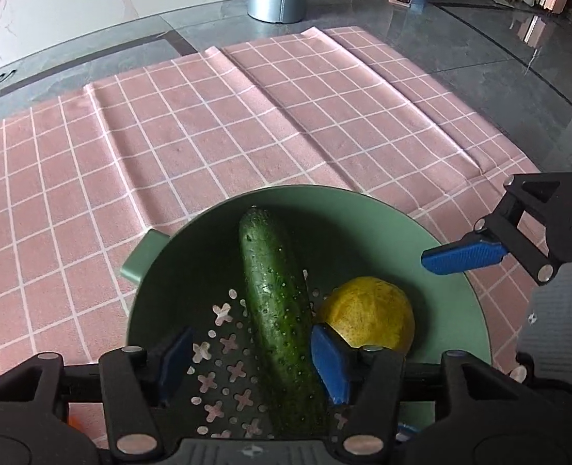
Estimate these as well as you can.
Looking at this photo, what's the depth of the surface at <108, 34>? Close to 1.281 metres.
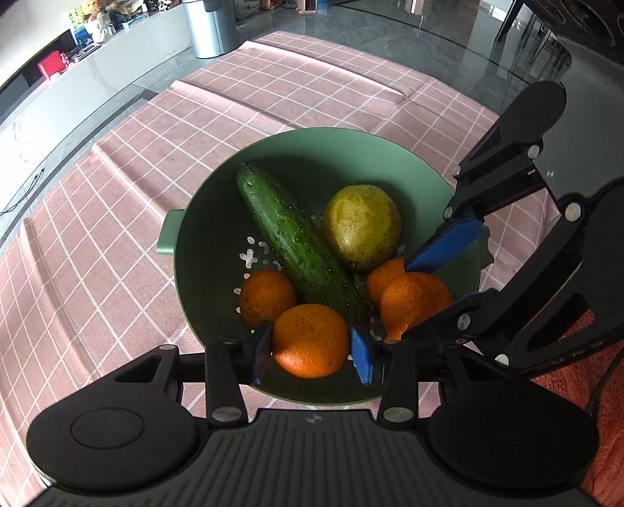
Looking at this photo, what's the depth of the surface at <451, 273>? Close to 0.181 metres.
